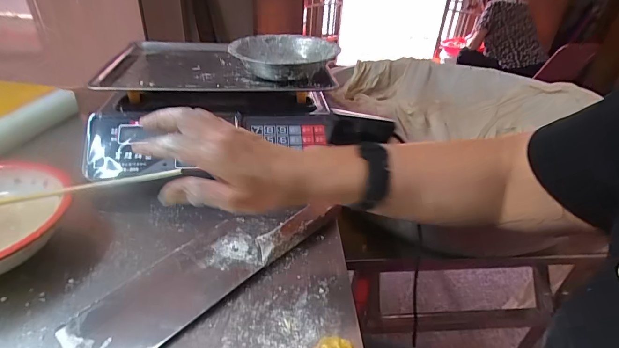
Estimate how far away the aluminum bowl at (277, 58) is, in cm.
55.1
